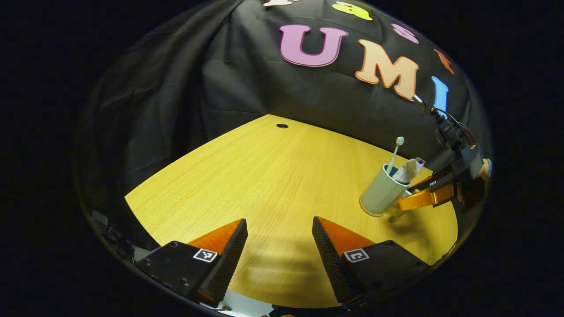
Prompt: Now determine: the grey-blue cup @ column 381, row 193 or the wooden desktop @ column 273, row 176, which is farther from the camera?
A: the wooden desktop
B: the grey-blue cup
Response: A

Prompt: which one is more distant the spot at pixel column 182, row 141 or the spot at pixel column 368, row 90
A: the spot at pixel column 182, row 141
B: the spot at pixel column 368, row 90
Response: A

Prompt: I want to know how far the spot at pixel column 368, row 90 is from the grey-blue cup @ column 381, row 193.
A: 530 mm
B: 820 mm
Response: A

Prompt: Along the viewing direction, how far away is the spot at pixel column 260, row 137?
A: 768 mm
B: 303 mm
C: 482 mm
Response: C

